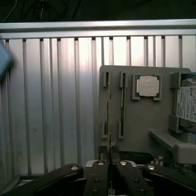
From where the picture was taken, the CPU at pixel column 148, row 86 is about 34.6 cm away.
The distance from the camera to the spot at pixel column 44, row 33 is 37.0 cm.
The camera sees the spot at pixel column 5, row 45 at a depth of 37.6 cm.
The camera sees the spot at pixel column 180, row 99 at a depth of 32.3 cm.
